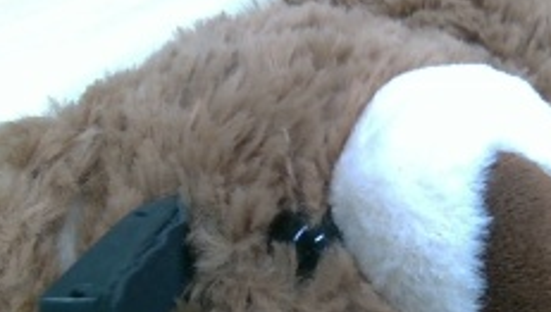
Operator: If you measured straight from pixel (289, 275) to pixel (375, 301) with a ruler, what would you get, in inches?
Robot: 0.6 inches
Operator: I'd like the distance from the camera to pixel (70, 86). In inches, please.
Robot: 9.7 inches
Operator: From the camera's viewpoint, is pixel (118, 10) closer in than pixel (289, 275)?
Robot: nope
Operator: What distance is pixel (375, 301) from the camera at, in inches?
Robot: 3.2 inches
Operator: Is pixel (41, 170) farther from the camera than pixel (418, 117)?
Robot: yep
